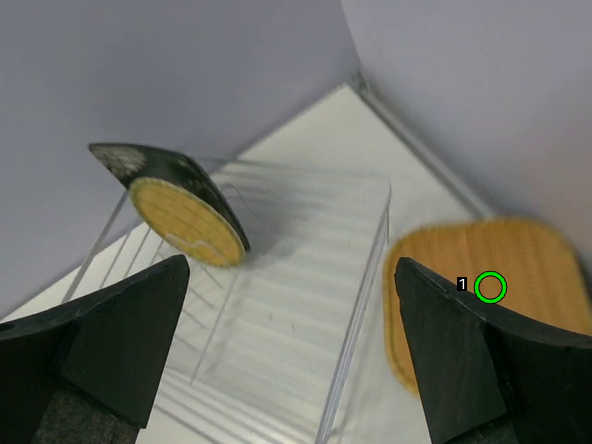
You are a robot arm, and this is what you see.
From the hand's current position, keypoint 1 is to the right.
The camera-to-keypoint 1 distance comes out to 392 mm.
